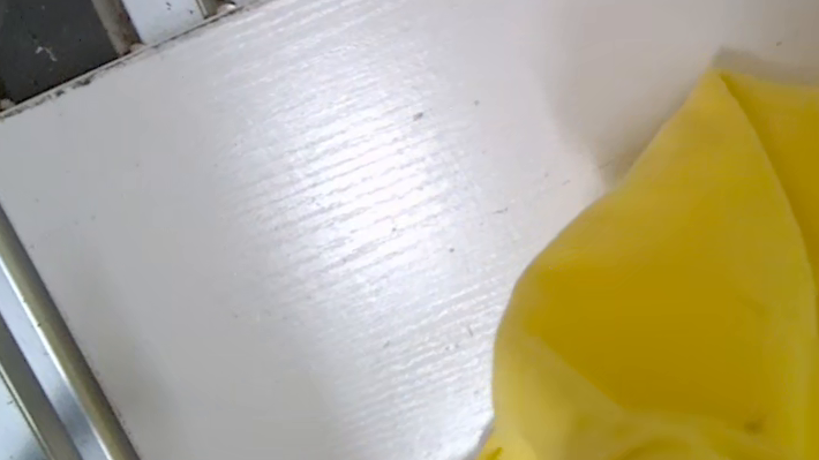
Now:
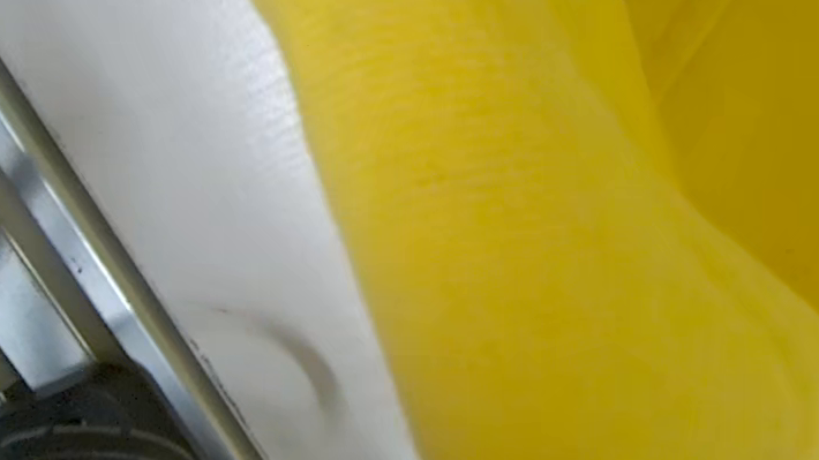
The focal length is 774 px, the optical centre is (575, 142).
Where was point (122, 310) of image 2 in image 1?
out of view
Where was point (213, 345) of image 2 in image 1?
out of view
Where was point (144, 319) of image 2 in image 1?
out of view
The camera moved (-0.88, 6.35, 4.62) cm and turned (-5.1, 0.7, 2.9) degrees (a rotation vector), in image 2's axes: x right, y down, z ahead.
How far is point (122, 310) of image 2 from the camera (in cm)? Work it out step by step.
Match in image 1: out of view, so can't triangulate
Depth ≈ 19.9 cm
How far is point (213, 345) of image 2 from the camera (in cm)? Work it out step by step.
Match in image 1: out of view, so can't triangulate
Depth ≈ 20.5 cm
